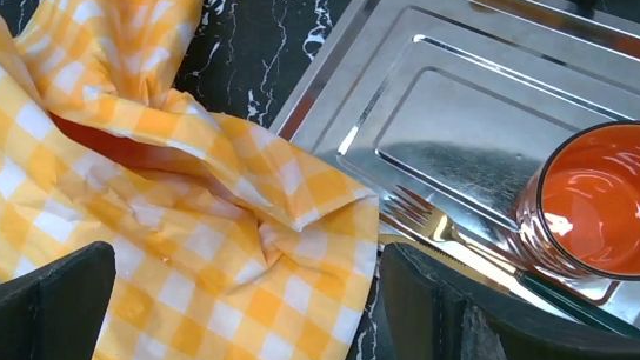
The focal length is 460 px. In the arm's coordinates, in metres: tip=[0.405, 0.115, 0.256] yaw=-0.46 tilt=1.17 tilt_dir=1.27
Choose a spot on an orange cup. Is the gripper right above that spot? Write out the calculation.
Orange cup: pixel (582, 205)
Going straight down, the gripper lands at: (353, 288)
Error right in the picture ~ 0.158 m
Error up in the picture ~ 0.055 m
Picture right, in the arm's axes = (cos(yaw), sin(yaw)) = (cos(-0.46), sin(-0.46)) = (0.896, -0.444)
Picture up, in the arm's axes = (-sin(yaw), cos(yaw)) = (0.444, 0.896)
Move = error right * picture right + error up * picture up = 0.158 * (0.896, -0.444) + 0.055 * (0.444, 0.896) = (0.166, -0.021) m
Target = tip + move = (0.405, 0.115) + (0.166, -0.021) = (0.571, 0.094) m
Length of the move = sqrt(0.166**2 + (-0.021)**2) = 0.167 m
Lined up (within 0.02 m)? 0.167 >= 0.02, so no
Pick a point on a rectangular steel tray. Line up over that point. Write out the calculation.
Rectangular steel tray: pixel (452, 75)
Going straight down, the gripper lands at: (353, 288)
Error right in the picture ~ 0.083 m
Error up in the picture ~ 0.172 m
Picture right, in the arm's axes = (cos(yaw), sin(yaw)) = (cos(-0.46), sin(-0.46)) = (0.896, -0.444)
Picture up, in the arm's axes = (-sin(yaw), cos(yaw)) = (0.444, 0.896)
Move = error right * picture right + error up * picture up = 0.083 * (0.896, -0.444) + 0.172 * (0.444, 0.896) = (0.151, 0.117) m
Target = tip + move = (0.405, 0.115) + (0.151, 0.117) = (0.556, 0.232) m
Length of the move = sqrt(0.151**2 + 0.117**2) = 0.191 m
Lined up before moving (within 0.02 m)? 0.191 >= 0.02, so no
